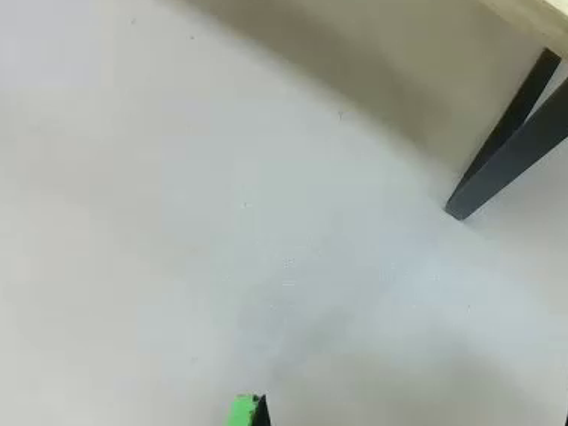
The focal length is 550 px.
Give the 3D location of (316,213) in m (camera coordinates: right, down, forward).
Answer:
(0.014, 0.000, 0.243)

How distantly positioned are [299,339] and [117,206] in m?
0.106

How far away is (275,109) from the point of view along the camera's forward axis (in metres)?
0.255

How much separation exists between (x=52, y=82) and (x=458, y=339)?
0.788 ft

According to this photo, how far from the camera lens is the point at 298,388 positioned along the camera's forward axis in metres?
0.229

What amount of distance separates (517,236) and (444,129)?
0.060 meters

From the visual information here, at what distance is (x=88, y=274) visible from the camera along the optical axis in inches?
9.79

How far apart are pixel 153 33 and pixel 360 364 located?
0.192 metres

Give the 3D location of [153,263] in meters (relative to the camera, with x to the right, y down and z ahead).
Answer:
(-0.060, 0.022, 0.246)

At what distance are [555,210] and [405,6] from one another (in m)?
0.125

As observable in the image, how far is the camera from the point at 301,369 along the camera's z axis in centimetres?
23.0

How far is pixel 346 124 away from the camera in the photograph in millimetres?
250

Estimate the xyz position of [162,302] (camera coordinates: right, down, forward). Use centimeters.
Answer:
(-5.5, 4.0, 24.2)

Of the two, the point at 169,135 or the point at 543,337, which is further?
the point at 169,135

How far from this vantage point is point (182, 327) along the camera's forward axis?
0.239 metres

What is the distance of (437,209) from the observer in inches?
9.38

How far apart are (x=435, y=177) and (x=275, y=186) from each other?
0.072 meters

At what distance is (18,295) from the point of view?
250 millimetres

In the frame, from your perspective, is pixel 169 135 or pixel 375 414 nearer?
pixel 375 414

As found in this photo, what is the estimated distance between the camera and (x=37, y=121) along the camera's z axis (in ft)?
0.882
